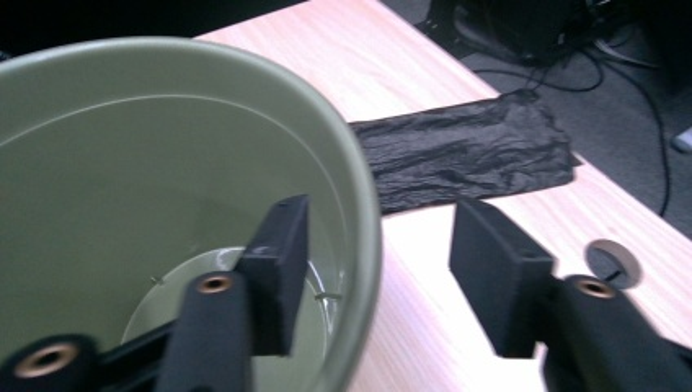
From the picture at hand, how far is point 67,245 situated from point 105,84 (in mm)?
97

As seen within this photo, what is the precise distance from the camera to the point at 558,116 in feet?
4.452

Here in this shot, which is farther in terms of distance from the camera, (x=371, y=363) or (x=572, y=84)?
(x=572, y=84)

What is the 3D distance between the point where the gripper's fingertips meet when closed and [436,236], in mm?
246

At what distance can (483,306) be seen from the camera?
82 millimetres

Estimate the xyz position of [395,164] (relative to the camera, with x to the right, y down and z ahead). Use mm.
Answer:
(55, -36, 385)

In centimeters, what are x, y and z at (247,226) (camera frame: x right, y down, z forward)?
(-6.8, 2.0, 24.7)

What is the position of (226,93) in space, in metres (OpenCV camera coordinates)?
(-0.065, -0.057, 0.194)

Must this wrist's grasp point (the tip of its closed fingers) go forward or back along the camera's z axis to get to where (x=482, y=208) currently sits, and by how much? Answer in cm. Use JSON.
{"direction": "back", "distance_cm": 2.1}

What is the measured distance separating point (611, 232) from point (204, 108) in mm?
382

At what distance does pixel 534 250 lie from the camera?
71 millimetres

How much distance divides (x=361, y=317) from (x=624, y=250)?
1.169 ft

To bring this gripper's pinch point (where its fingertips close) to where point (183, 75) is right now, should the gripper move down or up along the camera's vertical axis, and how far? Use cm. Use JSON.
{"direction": "up", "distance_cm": 7.3}

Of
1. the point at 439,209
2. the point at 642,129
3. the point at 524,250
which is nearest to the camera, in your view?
the point at 524,250

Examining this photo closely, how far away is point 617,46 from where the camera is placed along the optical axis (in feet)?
5.210

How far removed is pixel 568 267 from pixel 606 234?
6.0cm

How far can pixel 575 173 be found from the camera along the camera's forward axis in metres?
0.384

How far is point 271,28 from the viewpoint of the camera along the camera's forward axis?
0.523 m

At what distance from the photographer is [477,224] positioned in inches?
3.39

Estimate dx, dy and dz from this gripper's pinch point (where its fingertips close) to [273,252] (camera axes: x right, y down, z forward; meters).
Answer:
(-0.024, 0.003, -0.040)

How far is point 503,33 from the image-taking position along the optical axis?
4.807 ft

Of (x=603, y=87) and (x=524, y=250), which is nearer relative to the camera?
(x=524, y=250)

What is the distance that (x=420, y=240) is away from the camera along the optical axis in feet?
1.116

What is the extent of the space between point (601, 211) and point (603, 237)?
0.031m

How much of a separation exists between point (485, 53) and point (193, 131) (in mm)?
1607

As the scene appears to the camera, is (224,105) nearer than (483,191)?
Yes

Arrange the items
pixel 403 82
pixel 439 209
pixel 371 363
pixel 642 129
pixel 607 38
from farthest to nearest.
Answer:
1. pixel 607 38
2. pixel 642 129
3. pixel 403 82
4. pixel 439 209
5. pixel 371 363
